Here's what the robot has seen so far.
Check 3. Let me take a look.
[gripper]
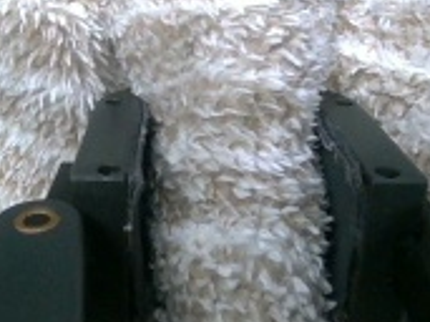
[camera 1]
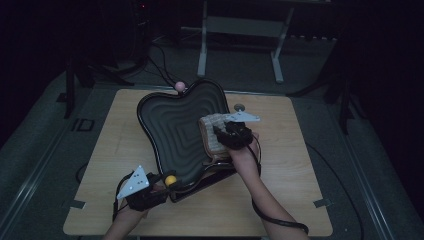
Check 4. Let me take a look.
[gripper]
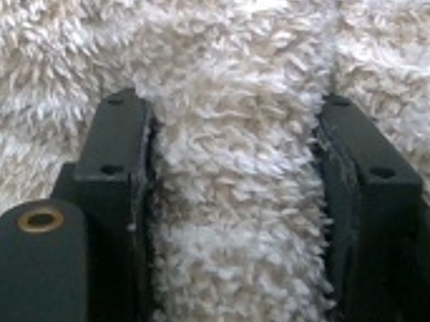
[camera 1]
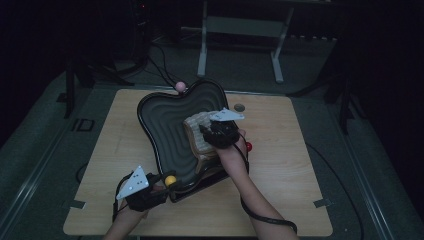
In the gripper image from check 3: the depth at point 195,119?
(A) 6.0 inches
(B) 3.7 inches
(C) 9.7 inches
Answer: (B) 3.7 inches
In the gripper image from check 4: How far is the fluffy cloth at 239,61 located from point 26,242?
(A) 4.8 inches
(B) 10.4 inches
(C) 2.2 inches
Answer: (C) 2.2 inches
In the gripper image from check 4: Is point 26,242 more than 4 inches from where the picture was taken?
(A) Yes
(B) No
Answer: (B) No
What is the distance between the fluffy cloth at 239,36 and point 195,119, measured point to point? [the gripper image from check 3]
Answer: 0.8 inches
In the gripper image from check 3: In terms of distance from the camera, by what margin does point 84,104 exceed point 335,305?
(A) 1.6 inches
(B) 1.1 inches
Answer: (B) 1.1 inches
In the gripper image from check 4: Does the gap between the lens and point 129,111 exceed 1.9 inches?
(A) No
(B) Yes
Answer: (B) Yes
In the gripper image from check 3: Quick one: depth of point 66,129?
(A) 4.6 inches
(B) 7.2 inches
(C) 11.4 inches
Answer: (A) 4.6 inches
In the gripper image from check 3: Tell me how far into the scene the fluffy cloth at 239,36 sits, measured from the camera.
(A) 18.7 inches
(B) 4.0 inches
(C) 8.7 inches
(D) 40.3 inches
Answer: (B) 4.0 inches
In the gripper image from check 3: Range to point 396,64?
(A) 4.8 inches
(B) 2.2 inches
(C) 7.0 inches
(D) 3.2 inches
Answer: (A) 4.8 inches
